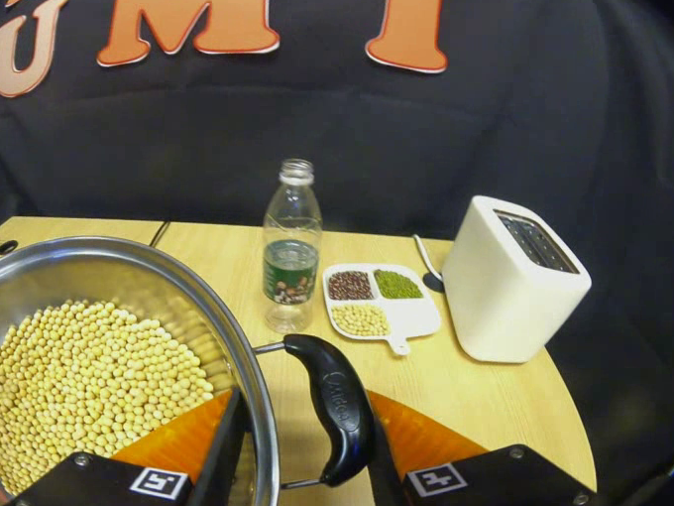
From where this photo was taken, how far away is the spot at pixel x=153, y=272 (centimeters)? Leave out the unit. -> 17.1
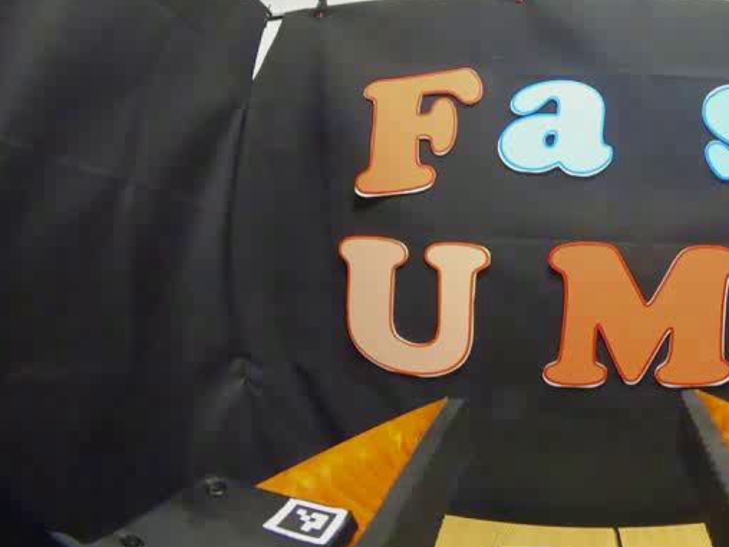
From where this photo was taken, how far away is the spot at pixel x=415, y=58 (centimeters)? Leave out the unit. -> 93.6
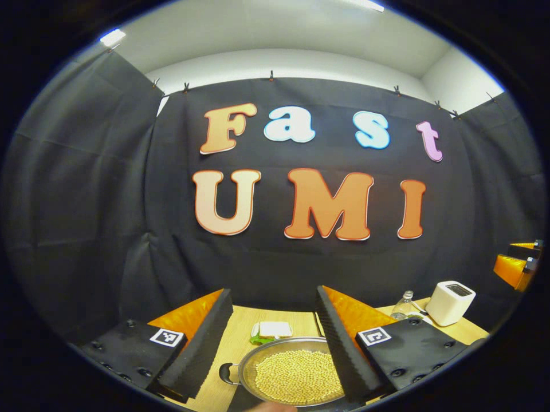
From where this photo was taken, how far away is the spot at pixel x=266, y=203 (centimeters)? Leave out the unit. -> 72.7
